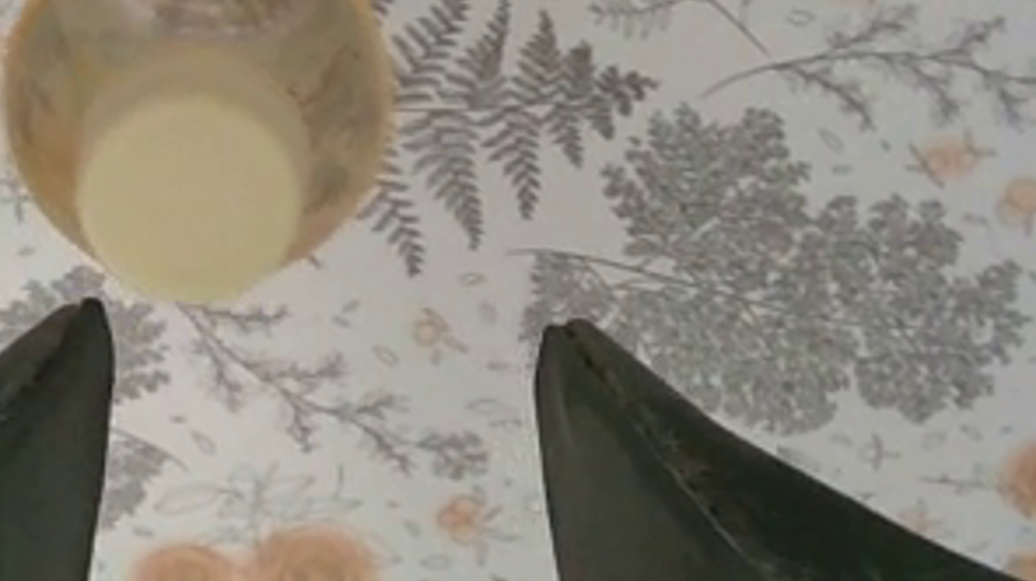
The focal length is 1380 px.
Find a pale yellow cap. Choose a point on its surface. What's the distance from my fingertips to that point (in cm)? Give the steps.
Where the fingertips would meet: at (319, 333), depth ≈ 14.9 cm
Pale yellow cap: at (194, 141), depth ≈ 17.5 cm
Ahead = object depth - fingertip depth = 17.5 - 14.9 = 2.6 cm
Right of the fingertips ≈ -1.6 cm
Down from the fingertips ≈ -2.1 cm
Straight-line distance = sqrt(ahead^2 + right^2 + down^2) = sqrt(2.6^2 + (-1.6)^2 + (-2.1)^2) = 3.7 cm
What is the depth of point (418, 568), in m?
0.44
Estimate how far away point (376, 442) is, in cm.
42.8
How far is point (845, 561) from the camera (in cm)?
7.9
